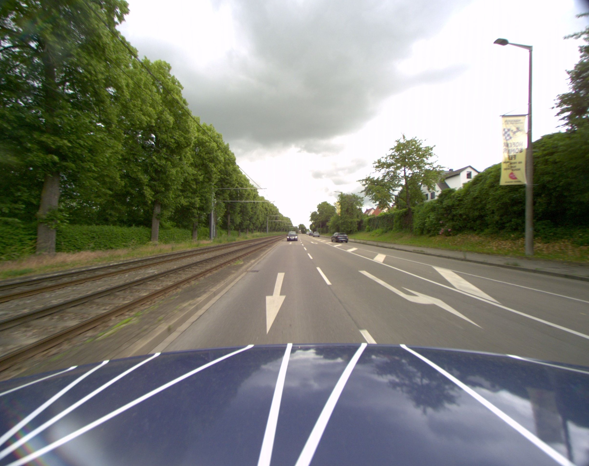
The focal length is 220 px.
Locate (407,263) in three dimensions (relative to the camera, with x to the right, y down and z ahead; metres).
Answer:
(5.75, 1.53, 11.35)

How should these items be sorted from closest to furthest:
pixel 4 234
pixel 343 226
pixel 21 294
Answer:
1. pixel 21 294
2. pixel 4 234
3. pixel 343 226

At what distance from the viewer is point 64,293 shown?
659cm

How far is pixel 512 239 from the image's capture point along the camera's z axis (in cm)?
1394

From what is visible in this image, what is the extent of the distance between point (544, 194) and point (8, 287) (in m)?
23.4

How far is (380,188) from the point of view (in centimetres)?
2466

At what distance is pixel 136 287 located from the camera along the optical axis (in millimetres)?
7076

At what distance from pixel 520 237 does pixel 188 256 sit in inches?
869

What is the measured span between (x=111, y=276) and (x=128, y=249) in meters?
8.90

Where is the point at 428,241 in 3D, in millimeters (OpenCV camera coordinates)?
(12703, 839, 21271)

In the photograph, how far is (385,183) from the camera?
25847 mm

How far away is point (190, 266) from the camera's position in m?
10.7

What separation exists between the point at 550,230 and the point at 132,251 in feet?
85.7

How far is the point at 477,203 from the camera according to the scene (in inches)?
634

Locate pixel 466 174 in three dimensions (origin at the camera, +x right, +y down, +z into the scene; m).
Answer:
(30.22, -10.23, 39.36)

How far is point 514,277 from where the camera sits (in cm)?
825

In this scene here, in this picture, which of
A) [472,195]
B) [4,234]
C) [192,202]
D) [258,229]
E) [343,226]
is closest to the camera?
[4,234]

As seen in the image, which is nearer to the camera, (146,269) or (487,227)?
(146,269)

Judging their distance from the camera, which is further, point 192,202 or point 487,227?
point 192,202

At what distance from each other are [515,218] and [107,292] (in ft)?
68.1

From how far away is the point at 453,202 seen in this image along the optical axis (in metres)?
18.3

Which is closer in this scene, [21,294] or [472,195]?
[21,294]

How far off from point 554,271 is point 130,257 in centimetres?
2091
